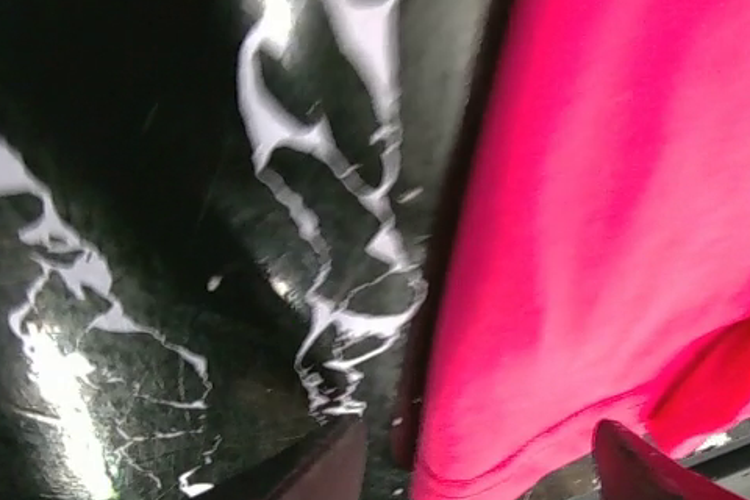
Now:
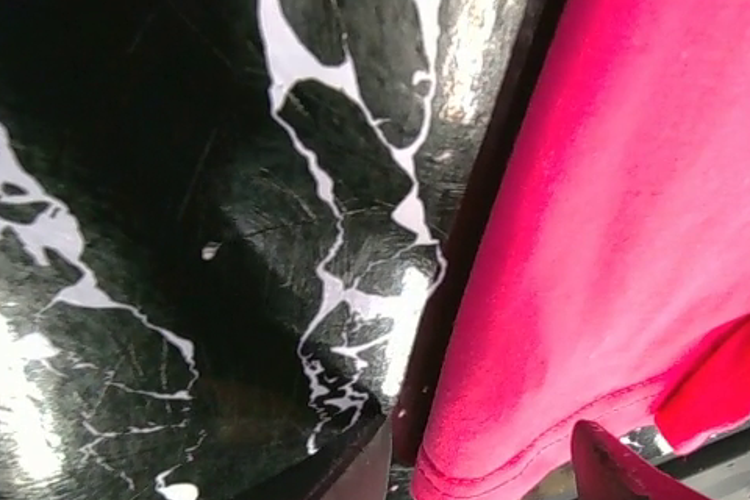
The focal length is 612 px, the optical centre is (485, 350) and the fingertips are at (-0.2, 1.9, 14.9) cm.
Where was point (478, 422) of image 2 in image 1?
[465, 428]
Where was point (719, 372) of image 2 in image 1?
[706, 381]
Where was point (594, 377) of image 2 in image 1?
[579, 386]
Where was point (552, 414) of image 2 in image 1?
[540, 422]
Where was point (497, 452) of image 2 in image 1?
[486, 456]
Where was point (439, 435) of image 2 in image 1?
[430, 440]
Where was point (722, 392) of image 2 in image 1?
[710, 401]
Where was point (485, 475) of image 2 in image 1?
[475, 477]
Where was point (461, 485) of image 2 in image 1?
[453, 486]
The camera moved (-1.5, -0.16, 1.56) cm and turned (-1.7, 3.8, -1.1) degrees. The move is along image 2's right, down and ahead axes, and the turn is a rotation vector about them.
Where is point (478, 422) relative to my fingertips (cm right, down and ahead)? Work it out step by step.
Same point in image 1: (465, 428)
Lens distortion: small
With the camera's turn undone = (465, 428) rotated by (1.7, -3.8, 1.1) degrees = (423, 409)
Parallax in x = 423 - 478 = -55 px
Pixels from centre = 423 - 485 = -62 px
Depth = (focal length · move right - pixels from centre · move ahead) / parallax = (612 · (-1.5) - (-62) · 1.56) / (-55) = (-918 - (-96.72)) / (-55) = -821.28 / (-55) = 14.9 cm
Right of the camera = (x - centre x) · depth / focal length = (478 - 485) · 14.9 / 612 = -0.2 cm
Down from the camera = (y - centre y) · depth / focal length = (422 - 350) · 14.9 / 612 = 1.8 cm
Offset = (right, down, depth) - fingertips = (-0.2, 1.8, 14.9) - (-0.2, 1.9, 14.9) = (0.0, -0.1, 0.0) cm
Between the fingers? yes
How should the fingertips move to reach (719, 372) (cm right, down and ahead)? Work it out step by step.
Same point in image 1: (706, 381)
Lens distortion: small
With the camera's turn undone = (706, 381) rotated by (1.7, -3.8, 1.1) degrees = (660, 366)
Parallax in x = 660 - 719 = -59 px
Pixels from centre = 660 - 485 = 175 px
Depth = (focal length · move right - pixels from centre · move ahead) / parallax = (612 · (-1.5) - 175 · 1.56) / (-59) = (-918 - 273) / (-59) = -1191 / (-59) = 20.2 cm
Right of the camera = (x - centre x) · depth / focal length = (719 - 485) · 20.2 / 612 = 7.7 cm
Down from the camera = (y - centre y) · depth / focal length = (372 - 350) · 20.2 / 612 = 0.7 cm
Offset = (right, down, depth) - fingertips = (7.7, 0.7, 20.2) - (-0.2, 1.9, 14.9) = (7.9, -1.2, 5.3) cm
Between the fingers? no
